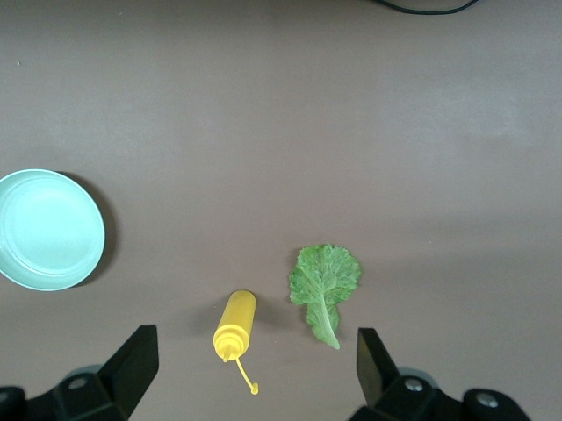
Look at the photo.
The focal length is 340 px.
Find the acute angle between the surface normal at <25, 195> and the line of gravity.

6 degrees

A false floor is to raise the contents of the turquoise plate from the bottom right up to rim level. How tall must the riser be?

1.7 centimeters

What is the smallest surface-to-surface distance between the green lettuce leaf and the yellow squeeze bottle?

5.7 centimeters

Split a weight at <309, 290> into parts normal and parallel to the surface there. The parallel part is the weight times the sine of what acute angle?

16 degrees

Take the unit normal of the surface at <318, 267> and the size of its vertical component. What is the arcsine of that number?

79 degrees

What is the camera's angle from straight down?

8 degrees

